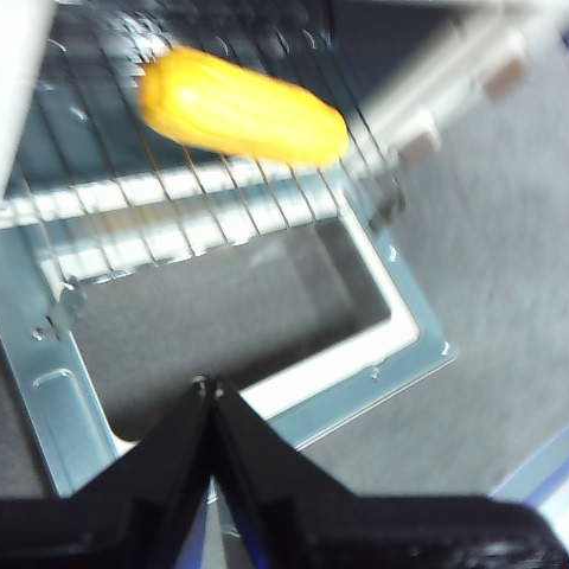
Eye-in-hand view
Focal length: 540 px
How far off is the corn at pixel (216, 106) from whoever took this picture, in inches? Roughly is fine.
10
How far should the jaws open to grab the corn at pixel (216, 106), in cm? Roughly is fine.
4
